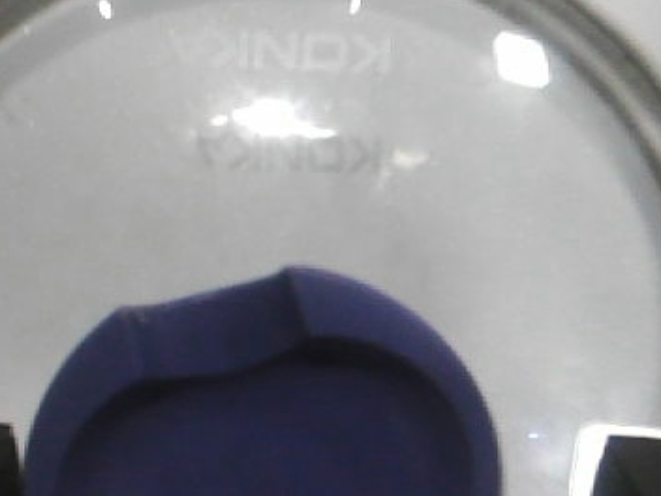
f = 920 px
From where the picture was taken, the spot at (549, 292) is about 7 inches away.
Of the spot at (445, 68) and the spot at (156, 331), the one with the larger depth is the spot at (445, 68).
The spot at (340, 419) appears at a camera distance of 5 inches.
The camera is separated from the spot at (96, 14) by 7 inches.
The spot at (4, 271) lies at roughly 7 inches from the camera.
The distance from the camera to the spot at (181, 425) comes out to 5 inches.
The estimated distance from the spot at (4, 271) to the spot at (340, 419) is 3 inches.
Measured point to point, the spot at (96, 14) and the spot at (156, 331) are 3 inches apart.
